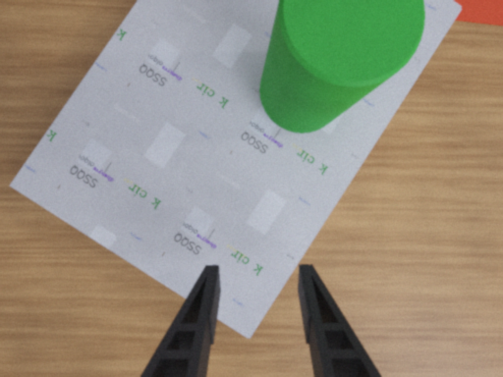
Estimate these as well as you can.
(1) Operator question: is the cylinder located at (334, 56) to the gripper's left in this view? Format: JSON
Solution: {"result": false}
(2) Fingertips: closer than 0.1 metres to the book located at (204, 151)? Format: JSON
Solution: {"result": true}
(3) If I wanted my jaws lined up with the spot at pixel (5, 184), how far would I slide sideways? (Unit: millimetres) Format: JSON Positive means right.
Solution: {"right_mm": -113}
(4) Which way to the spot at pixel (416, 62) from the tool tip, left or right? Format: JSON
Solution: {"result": "right"}
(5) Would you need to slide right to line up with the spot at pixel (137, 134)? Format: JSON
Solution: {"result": false}
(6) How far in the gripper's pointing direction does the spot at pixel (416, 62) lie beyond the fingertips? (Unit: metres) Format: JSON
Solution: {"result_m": 0.06}
